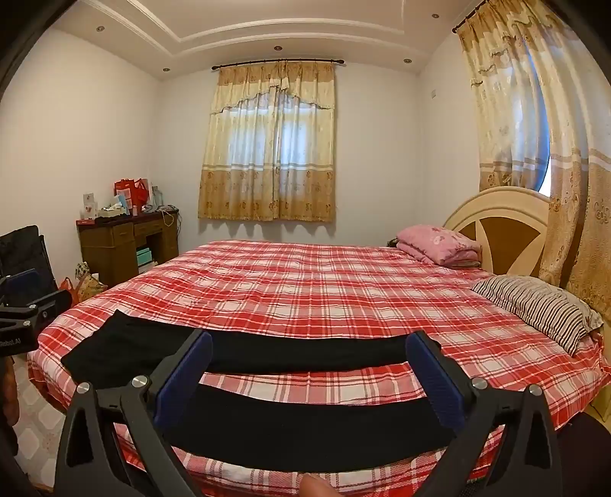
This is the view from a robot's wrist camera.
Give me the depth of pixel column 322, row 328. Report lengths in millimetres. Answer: The camera is separated from pixel column 322, row 328 by 588 millimetres.
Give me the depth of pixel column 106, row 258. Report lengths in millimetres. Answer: The camera is separated from pixel column 106, row 258 by 1438 millimetres.
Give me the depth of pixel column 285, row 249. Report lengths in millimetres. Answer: The camera is separated from pixel column 285, row 249 by 1466 millimetres.
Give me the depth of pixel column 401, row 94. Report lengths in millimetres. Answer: The camera is separated from pixel column 401, row 94 by 2079 millimetres.
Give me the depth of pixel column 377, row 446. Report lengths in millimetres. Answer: The camera is separated from pixel column 377, row 446 by 242 millimetres.
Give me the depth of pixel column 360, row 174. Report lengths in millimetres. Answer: The camera is separated from pixel column 360, row 174 by 2341 millimetres.
